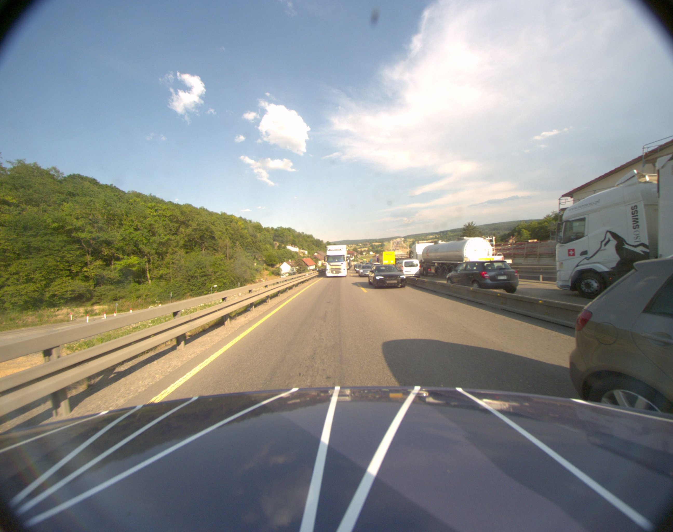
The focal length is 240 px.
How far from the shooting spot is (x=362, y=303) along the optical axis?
998 centimetres

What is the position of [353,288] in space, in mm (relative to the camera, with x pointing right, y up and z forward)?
(1076, -1334, 15832)

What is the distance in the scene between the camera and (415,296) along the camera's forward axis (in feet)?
37.1

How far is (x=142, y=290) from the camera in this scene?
5358 cm

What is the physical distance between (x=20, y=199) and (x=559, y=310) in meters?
75.7

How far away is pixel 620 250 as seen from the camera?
285 inches

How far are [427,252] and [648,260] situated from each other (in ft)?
56.5

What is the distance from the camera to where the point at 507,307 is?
676cm

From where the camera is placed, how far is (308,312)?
27.3 ft

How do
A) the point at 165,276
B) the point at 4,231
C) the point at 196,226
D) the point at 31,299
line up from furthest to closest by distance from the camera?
the point at 196,226 > the point at 165,276 > the point at 31,299 > the point at 4,231

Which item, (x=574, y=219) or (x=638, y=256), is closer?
(x=638, y=256)

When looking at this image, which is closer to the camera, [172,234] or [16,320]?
[16,320]

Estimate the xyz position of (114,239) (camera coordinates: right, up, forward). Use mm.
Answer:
(-45132, 5810, 47670)

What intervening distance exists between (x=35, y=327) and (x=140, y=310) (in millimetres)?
13788

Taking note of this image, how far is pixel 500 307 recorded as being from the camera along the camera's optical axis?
7.17 metres

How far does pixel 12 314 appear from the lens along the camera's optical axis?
40552 mm

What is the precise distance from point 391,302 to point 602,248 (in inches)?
276

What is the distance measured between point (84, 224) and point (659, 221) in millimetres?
75374

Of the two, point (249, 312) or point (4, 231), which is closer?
point (249, 312)

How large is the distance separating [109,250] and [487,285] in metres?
67.1

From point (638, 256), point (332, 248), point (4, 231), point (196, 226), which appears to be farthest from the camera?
point (196, 226)

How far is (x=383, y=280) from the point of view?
14.1 meters

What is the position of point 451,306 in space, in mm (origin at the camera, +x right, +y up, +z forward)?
(4082, -1359, 8448)
